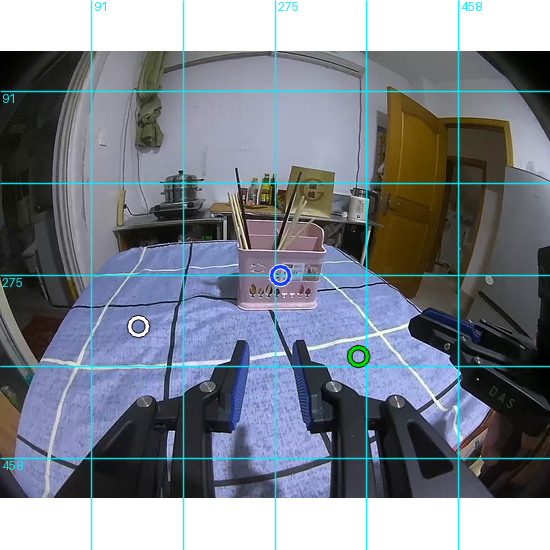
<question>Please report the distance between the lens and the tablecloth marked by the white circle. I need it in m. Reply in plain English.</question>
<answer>Close to 0.291m.</answer>
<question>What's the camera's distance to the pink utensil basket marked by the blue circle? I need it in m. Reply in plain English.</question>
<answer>Maybe 0.349m.</answer>
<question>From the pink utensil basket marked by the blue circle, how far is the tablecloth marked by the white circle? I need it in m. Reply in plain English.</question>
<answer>Somewhere around 0.254m.</answer>
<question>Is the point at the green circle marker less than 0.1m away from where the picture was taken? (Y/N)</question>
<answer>N</answer>
